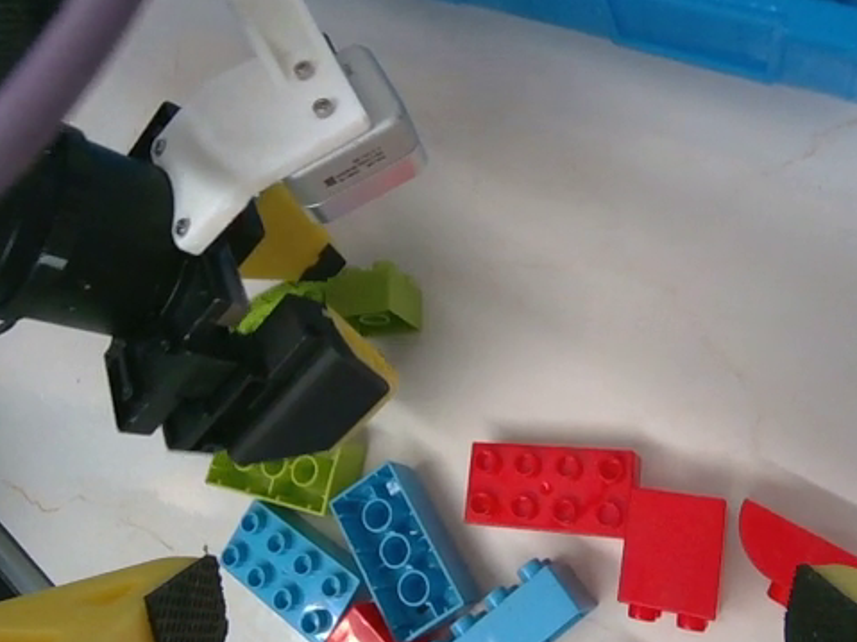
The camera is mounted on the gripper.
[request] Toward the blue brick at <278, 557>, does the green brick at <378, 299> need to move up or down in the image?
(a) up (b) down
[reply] (b) down
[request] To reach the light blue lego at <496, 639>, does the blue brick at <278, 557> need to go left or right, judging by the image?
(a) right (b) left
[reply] (a) right
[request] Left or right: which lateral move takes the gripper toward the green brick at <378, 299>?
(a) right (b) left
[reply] (b) left
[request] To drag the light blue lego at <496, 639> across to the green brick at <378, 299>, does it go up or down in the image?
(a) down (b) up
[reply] (b) up
